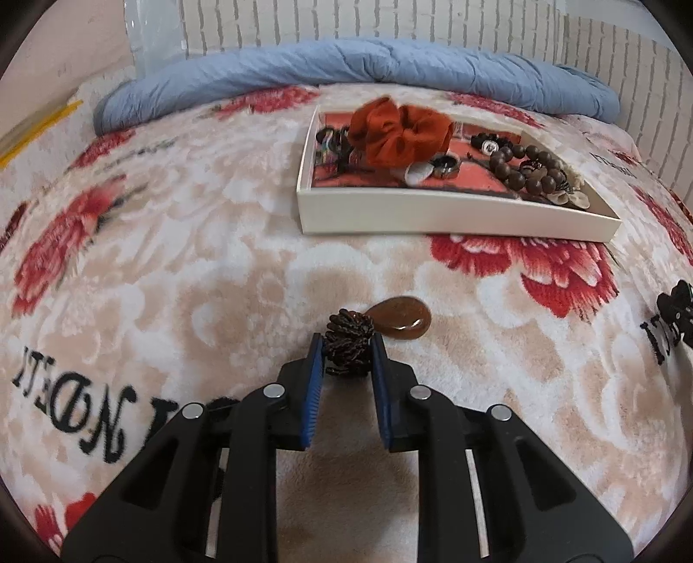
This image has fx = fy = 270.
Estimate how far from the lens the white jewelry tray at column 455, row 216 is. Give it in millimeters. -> 168mm
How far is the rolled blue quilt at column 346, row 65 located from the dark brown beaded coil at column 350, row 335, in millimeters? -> 740mm
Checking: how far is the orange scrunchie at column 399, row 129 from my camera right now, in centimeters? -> 18.4cm
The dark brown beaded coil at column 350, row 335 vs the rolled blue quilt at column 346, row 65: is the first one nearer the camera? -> Yes
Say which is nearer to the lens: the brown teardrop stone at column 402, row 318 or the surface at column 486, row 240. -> The brown teardrop stone at column 402, row 318
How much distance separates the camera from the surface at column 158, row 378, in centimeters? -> 11.1cm
